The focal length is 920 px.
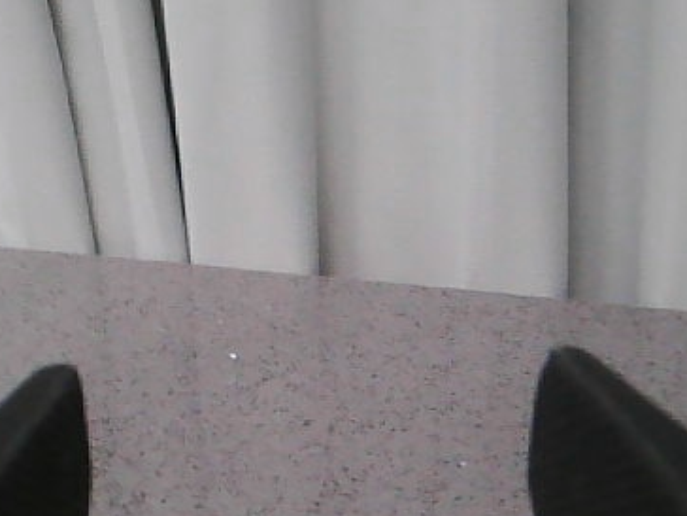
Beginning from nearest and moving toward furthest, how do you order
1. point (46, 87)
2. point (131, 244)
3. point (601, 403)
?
point (601, 403)
point (46, 87)
point (131, 244)

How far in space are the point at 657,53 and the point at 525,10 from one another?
8.1 centimetres

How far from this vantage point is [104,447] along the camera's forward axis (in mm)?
484

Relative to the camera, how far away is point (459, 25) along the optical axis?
0.557 meters

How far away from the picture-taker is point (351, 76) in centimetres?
61.0

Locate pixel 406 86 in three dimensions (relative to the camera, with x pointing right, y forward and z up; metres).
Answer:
(0.041, 0.596, 0.112)

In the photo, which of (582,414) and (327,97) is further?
(327,97)

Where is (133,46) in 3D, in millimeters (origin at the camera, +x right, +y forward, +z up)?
(-140, 602, 141)

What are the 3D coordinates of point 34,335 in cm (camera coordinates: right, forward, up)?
(-19.4, 58.2, -4.8)

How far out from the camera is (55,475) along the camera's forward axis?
0.100m

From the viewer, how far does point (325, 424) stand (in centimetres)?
49.8

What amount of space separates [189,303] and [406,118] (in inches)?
7.43

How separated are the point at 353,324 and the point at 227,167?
0.139 metres

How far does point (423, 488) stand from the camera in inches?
17.80

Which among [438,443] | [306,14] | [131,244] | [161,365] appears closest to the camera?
[438,443]

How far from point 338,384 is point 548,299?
0.164 m

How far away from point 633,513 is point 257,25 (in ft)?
1.719

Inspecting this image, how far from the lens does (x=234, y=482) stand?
458mm

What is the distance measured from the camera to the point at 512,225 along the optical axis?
600mm

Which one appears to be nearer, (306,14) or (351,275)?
(306,14)

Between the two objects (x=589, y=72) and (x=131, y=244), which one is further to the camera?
(x=131, y=244)

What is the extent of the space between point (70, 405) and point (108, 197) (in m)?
0.586

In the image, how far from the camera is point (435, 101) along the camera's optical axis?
0.591 metres
